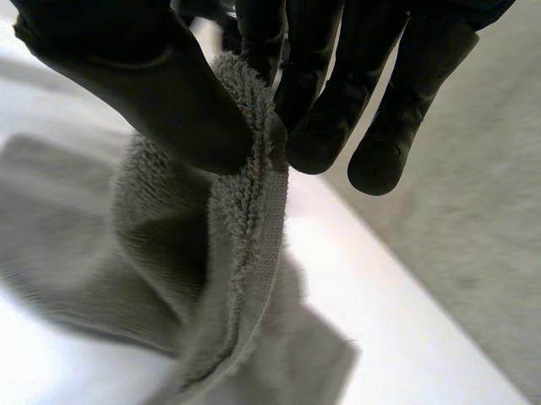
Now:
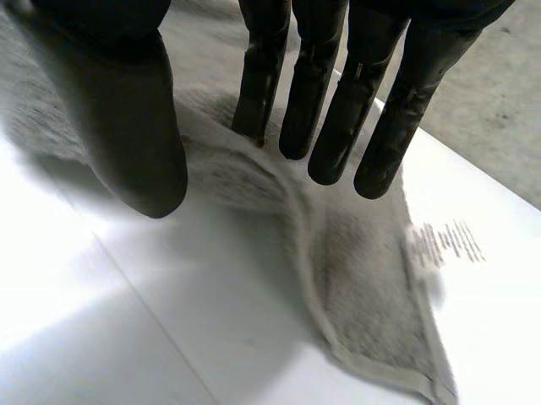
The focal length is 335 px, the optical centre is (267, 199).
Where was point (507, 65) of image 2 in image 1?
[476, 242]
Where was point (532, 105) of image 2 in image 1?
[492, 277]
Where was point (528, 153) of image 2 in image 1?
[488, 315]
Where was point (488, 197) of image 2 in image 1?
[447, 345]
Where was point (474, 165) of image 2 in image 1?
[446, 313]
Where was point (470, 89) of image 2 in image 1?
[448, 252]
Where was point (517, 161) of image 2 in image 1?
[480, 318]
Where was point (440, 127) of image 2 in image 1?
[423, 275]
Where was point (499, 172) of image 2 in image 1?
[465, 324]
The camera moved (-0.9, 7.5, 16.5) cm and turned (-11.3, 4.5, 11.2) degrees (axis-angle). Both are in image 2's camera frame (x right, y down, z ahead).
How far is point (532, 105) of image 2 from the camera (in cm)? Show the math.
Match in image 1: (492, 277)
Lens distortion: small
With the camera's turn undone = (492, 277) rotated by (11.3, -4.5, -11.2) degrees = (457, 168)
Shift in x = 457 − 532 = -75 px
Pixels from centre = 457 − 267 = 190 px
Depth = (focal length × move right − pixels from centre × move ahead) / shift = (335 × (-0.9) − 190 × 16.5) / (-75) = (-301.5 − 3135) / (-75) = -3436.5 / (-75) = 45.8 cm
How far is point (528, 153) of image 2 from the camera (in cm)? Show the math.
Match in image 1: (488, 315)
Lens distortion: small
With the camera's turn undone = (488, 315) rotated by (11.3, -4.5, -11.2) degrees = (456, 203)
Shift in x = 456 − 528 = -72 px
Pixels from centre = 456 − 267 = 189 px
Depth = (focal length × move right − pixels from centre × move ahead) / shift = (335 × (-0.9) − 189 × 16.5) / (-72) = (-301.5 − 3118.5) / (-72) = -3420 / (-72) = 47.5 cm
